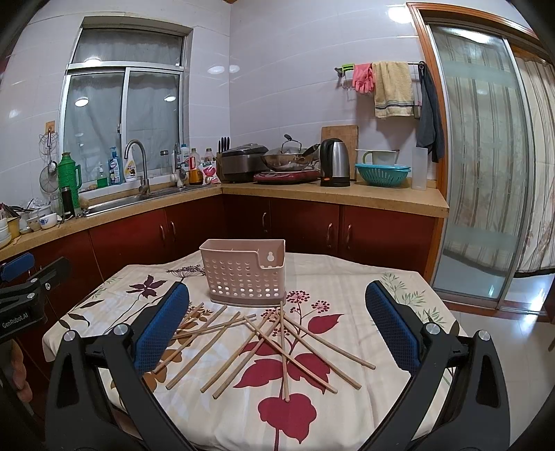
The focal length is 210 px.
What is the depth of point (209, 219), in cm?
118.6
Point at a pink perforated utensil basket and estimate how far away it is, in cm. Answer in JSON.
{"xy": [245, 271], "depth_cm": 44.4}
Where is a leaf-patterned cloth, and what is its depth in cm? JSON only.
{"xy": [131, 290], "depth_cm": 50.7}
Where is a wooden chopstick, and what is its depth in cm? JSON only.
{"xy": [338, 349], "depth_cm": 32.6}
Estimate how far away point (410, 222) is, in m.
0.647
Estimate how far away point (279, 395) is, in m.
0.247
